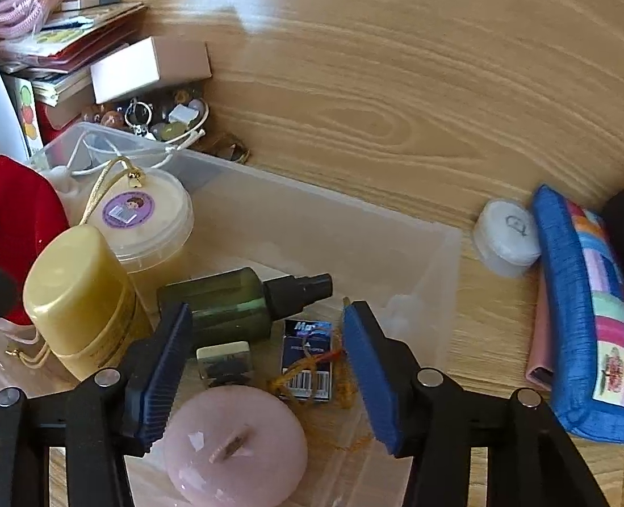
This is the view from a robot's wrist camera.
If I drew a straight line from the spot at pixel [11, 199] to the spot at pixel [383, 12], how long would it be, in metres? It comes to 0.250 metres.
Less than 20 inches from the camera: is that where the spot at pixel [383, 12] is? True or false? True.
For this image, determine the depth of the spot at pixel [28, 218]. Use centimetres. Around 11.5 centimetres.
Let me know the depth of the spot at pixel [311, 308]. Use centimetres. It's 21.3 centimetres away.
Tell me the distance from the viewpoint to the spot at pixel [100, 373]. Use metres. Close to 0.073 metres.
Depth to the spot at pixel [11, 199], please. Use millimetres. Around 109 millimetres.
